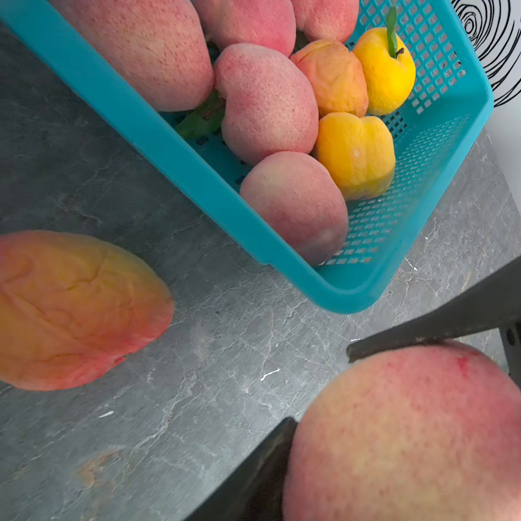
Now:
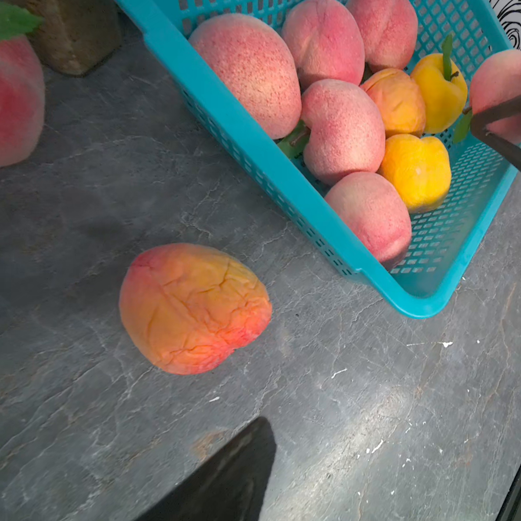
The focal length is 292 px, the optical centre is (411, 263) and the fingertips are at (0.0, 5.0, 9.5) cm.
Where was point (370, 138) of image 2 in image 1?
[297, 113]
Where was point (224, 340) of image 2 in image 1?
[97, 347]
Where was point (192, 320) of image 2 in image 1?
[46, 325]
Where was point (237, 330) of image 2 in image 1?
[116, 335]
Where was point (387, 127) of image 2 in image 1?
[321, 104]
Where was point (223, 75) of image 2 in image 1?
[95, 25]
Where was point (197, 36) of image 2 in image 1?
out of view
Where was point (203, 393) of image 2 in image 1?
[91, 408]
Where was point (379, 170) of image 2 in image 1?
[312, 151]
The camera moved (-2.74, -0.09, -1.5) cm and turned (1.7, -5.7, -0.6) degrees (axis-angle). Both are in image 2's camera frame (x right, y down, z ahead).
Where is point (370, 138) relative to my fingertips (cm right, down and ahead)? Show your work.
Same point in image 1: (297, 113)
Lens distortion: small
Corrected for the turn = (297, 113) rotated by (-1.7, 5.7, 0.6) degrees = (332, 127)
Shift in x = 332 - 370 = -38 px
Pixels from centre = 332 - 411 = -79 px
Depth = (focal length * move right - pixels from centre * move ahead) / shift = (292 * (-2.74) - (-79) * (-1.5)) / (-38) = (-800.08 - 118.5) / (-38) = -918.58 / (-38) = 24.2 cm
Right of the camera: about -3.4 cm
Down from the camera: about -9.7 cm
Offset = (right, down, depth) - fingertips = (-3.4, -9.7, 24.2) - (0.0, 5.0, 9.5) = (-3.4, -14.7, 14.7) cm
Is that point where the fingertips would close? no
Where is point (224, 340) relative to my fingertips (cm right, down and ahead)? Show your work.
Same point in image 1: (97, 347)
Lens distortion: small
Corrected for the turn = (97, 347) rotated by (-1.7, 5.7, 0.6) degrees = (151, 345)
Shift in x = 151 - 224 = -73 px
Pixels from centre = 151 - 411 = -260 px
Depth = (focal length * move right - pixels from centre * move ahead) / shift = (292 * (-2.74) - (-260) * (-1.5)) / (-73) = (-800.08 - 390) / (-73) = -1190.08 / (-73) = 16.3 cm
Right of the camera: about -10.4 cm
Down from the camera: about 4.0 cm
Offset = (right, down, depth) - fingertips = (-10.4, 4.0, 16.3) - (0.0, 5.0, 9.5) = (-10.4, -1.0, 6.8) cm
Is that point where the fingertips would close? no
